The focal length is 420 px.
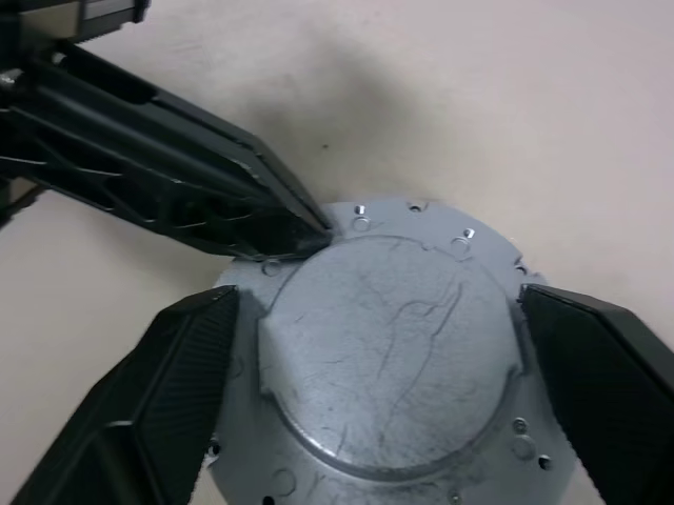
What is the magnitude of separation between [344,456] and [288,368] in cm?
2.1

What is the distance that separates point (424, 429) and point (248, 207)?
60 mm

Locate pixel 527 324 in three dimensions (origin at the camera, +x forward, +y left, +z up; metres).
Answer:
(0.093, -0.044, -0.016)

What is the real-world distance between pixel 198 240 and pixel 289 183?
0.03m

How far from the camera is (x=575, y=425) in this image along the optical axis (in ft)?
0.24

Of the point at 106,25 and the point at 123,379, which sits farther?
the point at 106,25

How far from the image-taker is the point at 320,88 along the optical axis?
180 millimetres

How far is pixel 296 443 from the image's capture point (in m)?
0.08

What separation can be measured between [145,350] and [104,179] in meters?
0.04

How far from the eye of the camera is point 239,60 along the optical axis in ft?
0.62

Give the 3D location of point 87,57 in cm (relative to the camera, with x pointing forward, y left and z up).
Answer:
(9.1, 5.4, 4.3)

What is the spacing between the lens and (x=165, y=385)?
0.202 feet

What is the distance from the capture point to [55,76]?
8.3 cm

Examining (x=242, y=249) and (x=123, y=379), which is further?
(x=242, y=249)

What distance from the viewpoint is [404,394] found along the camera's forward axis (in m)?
0.09

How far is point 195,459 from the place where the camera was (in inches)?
2.72

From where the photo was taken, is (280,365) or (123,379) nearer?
(123,379)

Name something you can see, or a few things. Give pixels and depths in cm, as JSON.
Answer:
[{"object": "lid", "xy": [390, 347], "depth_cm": 9.0}]
